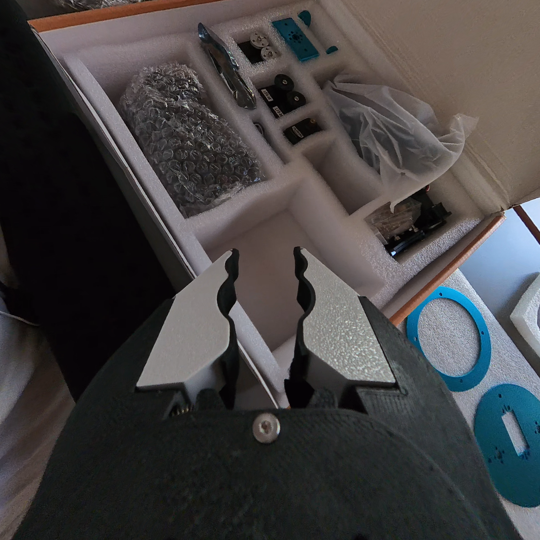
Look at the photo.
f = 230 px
| estimated depth of the white foam-lined box at (x=295, y=198) | 9.4 inches |
| pixel (x=487, y=393) camera range | 10.5 inches |
| pixel (x=399, y=176) z-depth | 7.3 inches |
| distance camera to pixel (x=465, y=229) | 8.9 inches |
| camera-to-pixel (x=422, y=193) distance | 9.5 inches |
